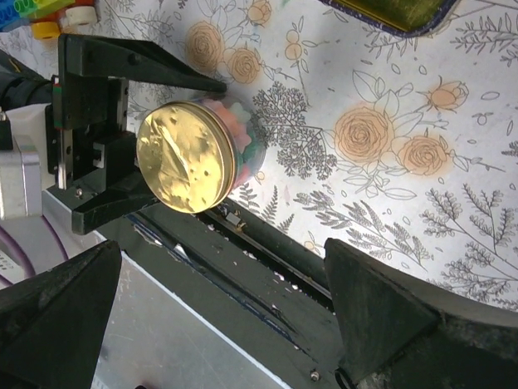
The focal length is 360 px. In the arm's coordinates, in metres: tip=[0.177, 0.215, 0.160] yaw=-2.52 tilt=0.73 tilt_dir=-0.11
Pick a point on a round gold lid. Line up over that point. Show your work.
Round gold lid: pixel (184, 149)
Where the gripper would land: (338, 157)
Error right in the image: about -0.090 m
Error up in the image: about 0.009 m
Image right, in the arm's axes = (cos(yaw), sin(yaw)) = (cos(-2.52), sin(-2.52)) = (-0.813, -0.582)
Image up, in the arm's axes = (-sin(yaw), cos(yaw)) = (0.582, -0.813)
Move = error right * image right + error up * image up = -0.090 * (-0.813, -0.582) + 0.009 * (0.582, -0.813) = (0.078, 0.045) m
New position = tip + move = (0.177, 0.215) + (0.078, 0.045) = (0.255, 0.260) m
Distance to move = sqrt(0.078^2 + 0.045^2) = 0.090 m
Lined up already (within 0.02 m)? 0.090 >= 0.02, so no
